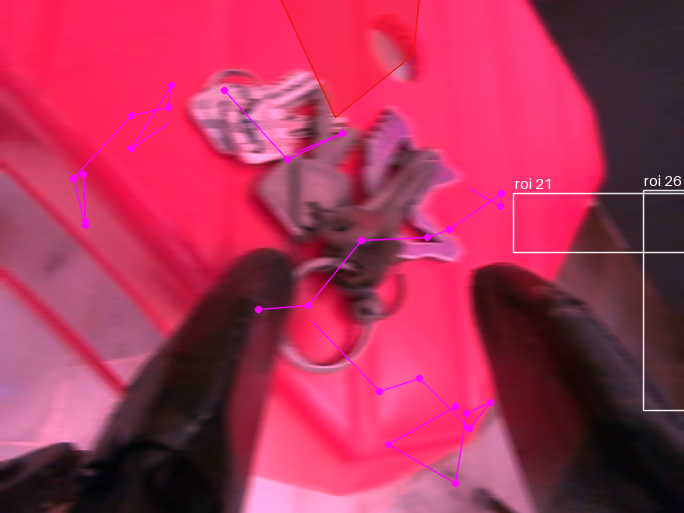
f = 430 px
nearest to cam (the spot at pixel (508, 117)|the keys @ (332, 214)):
the keys @ (332, 214)
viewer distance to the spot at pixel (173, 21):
12.6cm
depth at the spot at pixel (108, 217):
11.6cm
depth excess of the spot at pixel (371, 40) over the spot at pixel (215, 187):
5.4cm
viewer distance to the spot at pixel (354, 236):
12.6cm
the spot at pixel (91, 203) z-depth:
11.7cm
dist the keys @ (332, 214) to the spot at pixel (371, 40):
8.9cm
